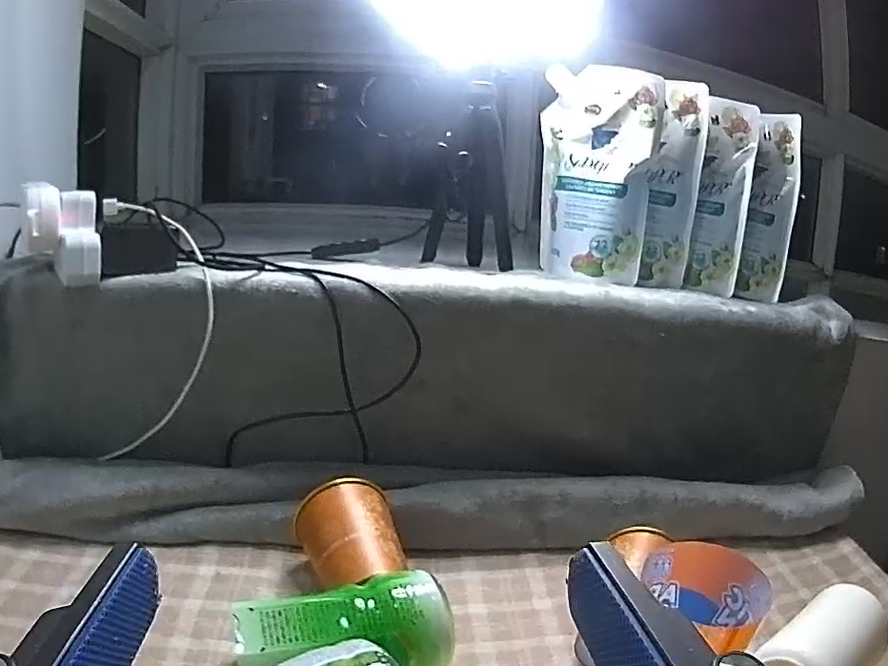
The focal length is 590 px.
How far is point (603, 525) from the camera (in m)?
0.43
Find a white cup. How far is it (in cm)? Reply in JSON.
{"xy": [832, 643], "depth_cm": 22.7}
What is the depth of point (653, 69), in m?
1.03
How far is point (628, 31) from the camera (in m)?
1.01
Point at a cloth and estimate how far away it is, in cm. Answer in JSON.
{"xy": [128, 501], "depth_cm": 41.8}
